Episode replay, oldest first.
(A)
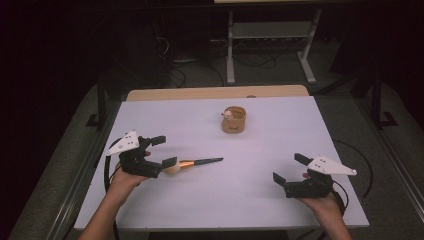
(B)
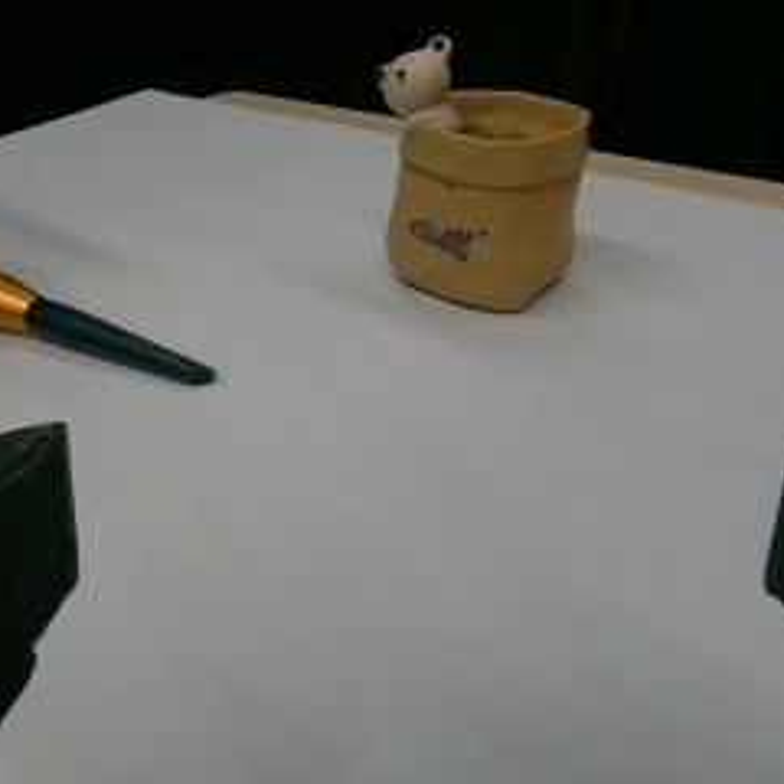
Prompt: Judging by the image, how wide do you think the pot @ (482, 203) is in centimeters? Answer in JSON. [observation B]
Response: {"answer_cm": 7.3}

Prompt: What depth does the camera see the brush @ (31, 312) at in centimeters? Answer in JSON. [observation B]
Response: {"answer_cm": 31.4}

